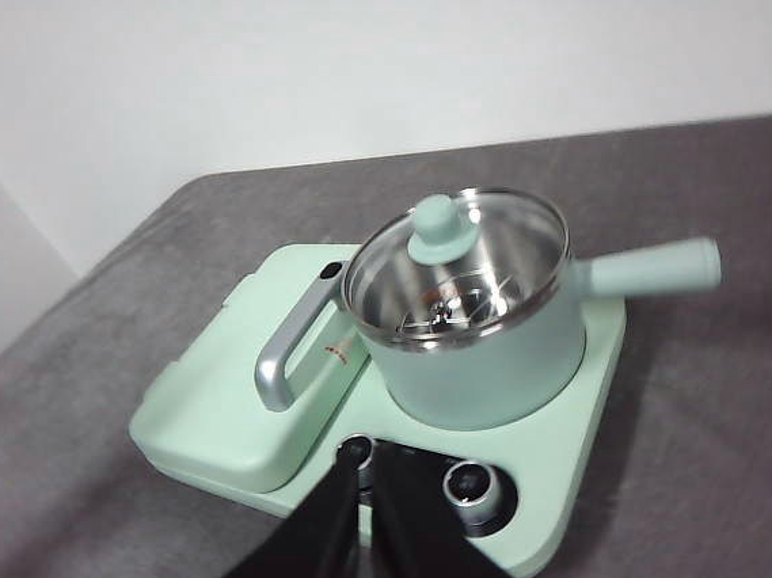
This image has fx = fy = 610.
Using clock directions with 12 straight ahead, is the stubby green handle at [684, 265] nearer 9 o'clock or 3 o'clock for someone in front of the camera facing it? Answer in JSON.
Answer:
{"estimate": "9 o'clock"}
In a horizontally flipped print of this photo, which half, left or right, should you tell a friend to check for the stubby green handle? Answer in JSON.
Answer:
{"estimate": "left"}
Scanned at equal distance, which of the stubby green handle or the lid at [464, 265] would fill fewer pixels of a time-of-flight sensor's image? Answer in JSON.
Answer:
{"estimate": "the stubby green handle"}
Which of the lid or the stubby green handle would need the larger backdrop to be photographed in full? Answer in JSON.
Answer:
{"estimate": "the lid"}
